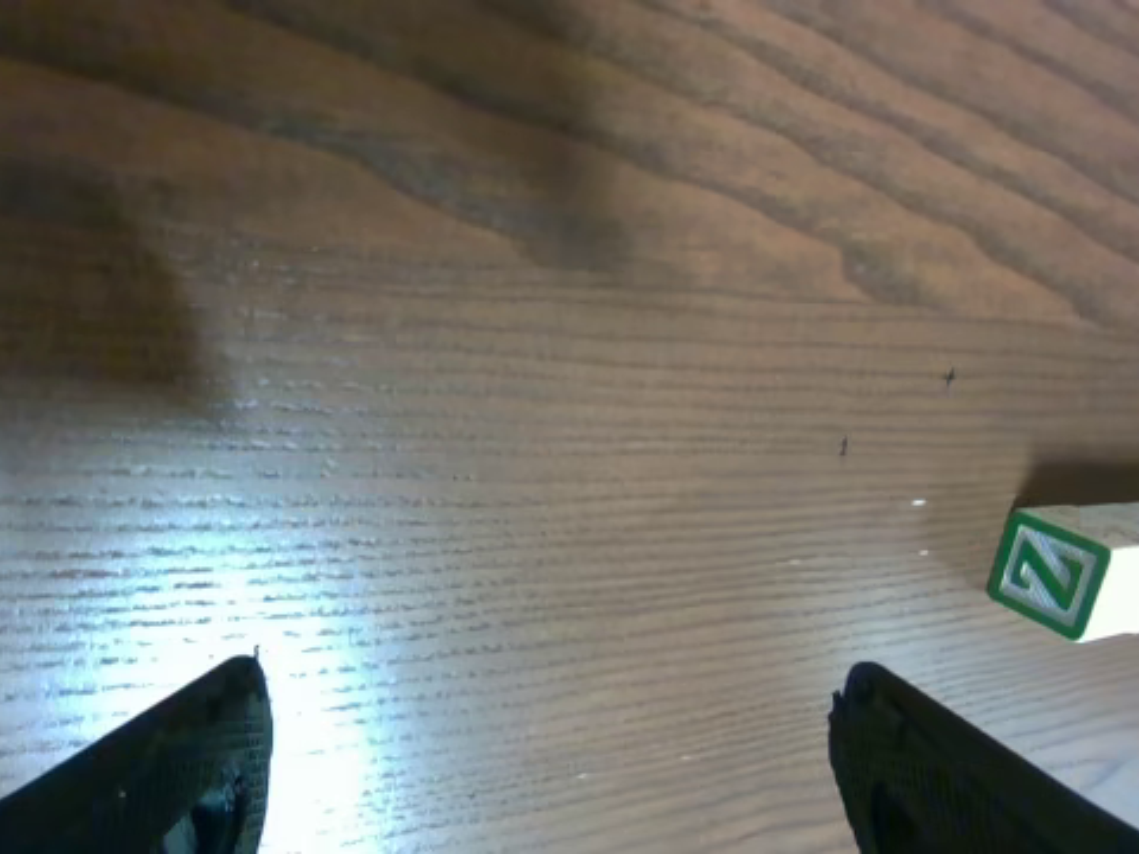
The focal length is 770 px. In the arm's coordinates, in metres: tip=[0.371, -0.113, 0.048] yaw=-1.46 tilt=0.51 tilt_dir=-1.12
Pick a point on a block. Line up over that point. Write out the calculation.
Block: at (1109, 570)
Where the gripper would land: (402, 526)
Gap right in the image: about 0.186 m
Gap up in the image: about -0.037 m
Image right, in the arm's axes = (cos(yaw), sin(yaw)) = (cos(-1.46), sin(-1.46)) = (0.111, -0.994)
Image up, in the arm's axes = (-sin(yaw), cos(yaw)) = (0.994, 0.111)
Move = gap right * image right + gap up * image up = 0.186 * (0.111, -0.994) + (-0.037) * (0.994, 0.111) = (-0.016, -0.189) m
New position = tip + move = (0.371, -0.113) + (-0.016, -0.189) = (0.355, -0.302) m
Distance to move = sqrt((-0.016)^2 + (-0.189)^2) = 0.190 m
Already lined up (within 0.02 m)? 0.190 >= 0.02, so no
